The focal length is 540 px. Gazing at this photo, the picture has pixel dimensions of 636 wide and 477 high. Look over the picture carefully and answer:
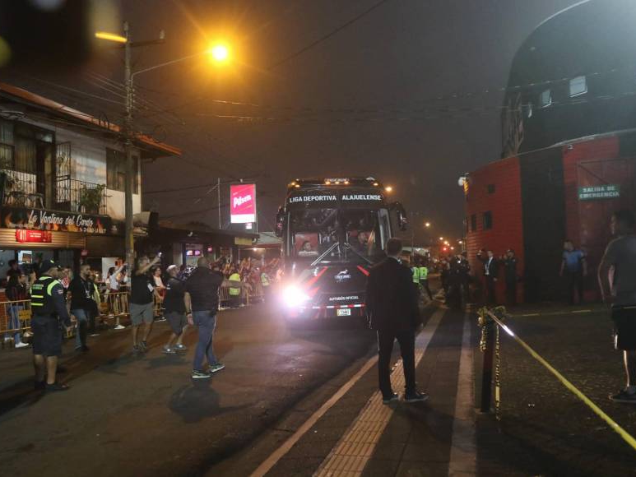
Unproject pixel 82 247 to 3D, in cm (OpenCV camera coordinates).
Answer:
(-859, 35, 1960)

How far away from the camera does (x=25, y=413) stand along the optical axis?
6337 mm

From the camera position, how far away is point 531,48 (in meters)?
27.3

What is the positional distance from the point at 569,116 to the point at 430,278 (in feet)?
90.2

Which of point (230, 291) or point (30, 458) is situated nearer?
point (30, 458)

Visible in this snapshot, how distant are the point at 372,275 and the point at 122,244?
60.9 feet

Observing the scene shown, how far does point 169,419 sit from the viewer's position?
5846 millimetres

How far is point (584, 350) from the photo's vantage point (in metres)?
8.13

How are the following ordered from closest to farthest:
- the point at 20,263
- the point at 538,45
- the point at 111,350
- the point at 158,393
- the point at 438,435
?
the point at 438,435
the point at 158,393
the point at 111,350
the point at 20,263
the point at 538,45

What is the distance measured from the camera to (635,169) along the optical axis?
1614 centimetres

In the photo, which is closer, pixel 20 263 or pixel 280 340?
pixel 280 340

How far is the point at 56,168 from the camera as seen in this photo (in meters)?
18.7

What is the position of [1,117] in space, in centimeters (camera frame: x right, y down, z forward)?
(-975, -373, 1652)

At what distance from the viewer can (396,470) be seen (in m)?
4.06

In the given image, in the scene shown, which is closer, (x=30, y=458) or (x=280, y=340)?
(x=30, y=458)

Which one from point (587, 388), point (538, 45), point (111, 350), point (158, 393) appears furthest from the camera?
point (538, 45)

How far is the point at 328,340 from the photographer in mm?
11272

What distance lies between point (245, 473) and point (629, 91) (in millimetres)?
23496

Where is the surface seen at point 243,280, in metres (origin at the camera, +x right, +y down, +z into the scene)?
(-3.16, 1.75, 22.61)

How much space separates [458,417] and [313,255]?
299 inches

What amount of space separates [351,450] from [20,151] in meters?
16.9

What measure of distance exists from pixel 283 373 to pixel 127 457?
3428 millimetres

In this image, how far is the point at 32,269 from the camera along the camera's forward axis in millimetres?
16267
